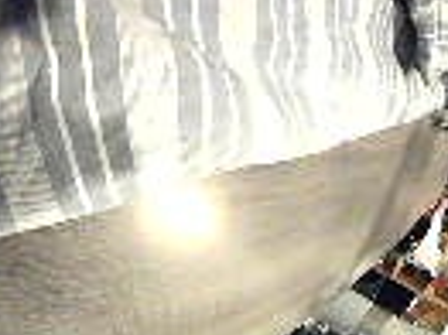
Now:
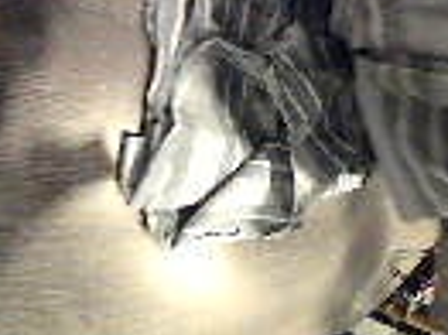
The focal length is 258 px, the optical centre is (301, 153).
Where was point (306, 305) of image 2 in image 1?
[264, 291]
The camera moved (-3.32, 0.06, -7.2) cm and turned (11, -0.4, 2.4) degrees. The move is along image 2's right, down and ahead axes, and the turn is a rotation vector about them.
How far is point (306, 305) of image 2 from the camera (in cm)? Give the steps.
Match in image 1: (264, 291)
Lens distortion: too large to triangulate
Depth ≈ 27.7 cm
